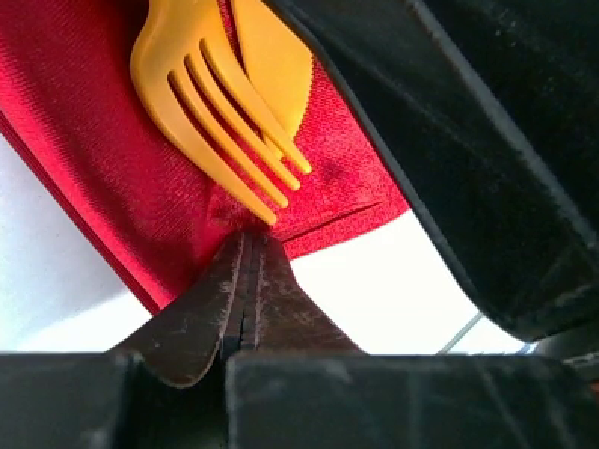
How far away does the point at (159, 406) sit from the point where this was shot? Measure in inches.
~1.7 inches
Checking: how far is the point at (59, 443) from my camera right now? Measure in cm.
~3.2 centimetres
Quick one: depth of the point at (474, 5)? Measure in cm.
~6.1 centimetres
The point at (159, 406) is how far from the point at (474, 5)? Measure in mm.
~49 millimetres
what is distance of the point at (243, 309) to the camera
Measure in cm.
~9.6 centimetres
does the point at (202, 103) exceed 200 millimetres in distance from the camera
No
